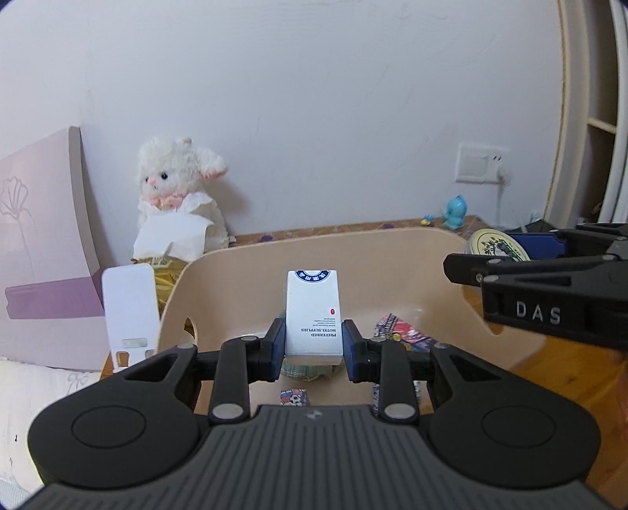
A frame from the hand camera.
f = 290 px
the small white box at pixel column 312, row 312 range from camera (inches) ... 6.0
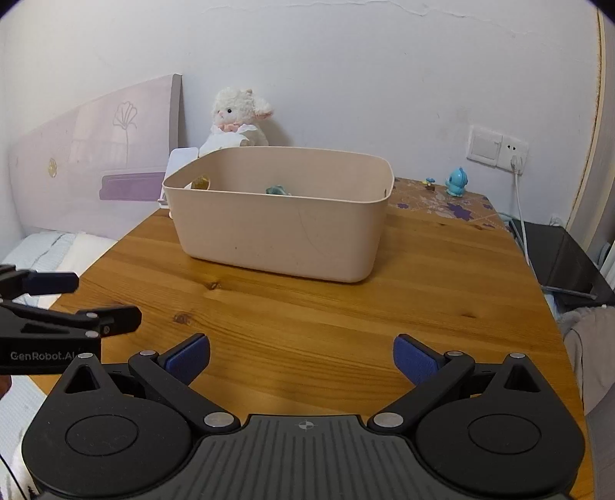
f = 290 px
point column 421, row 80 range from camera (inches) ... 20.7
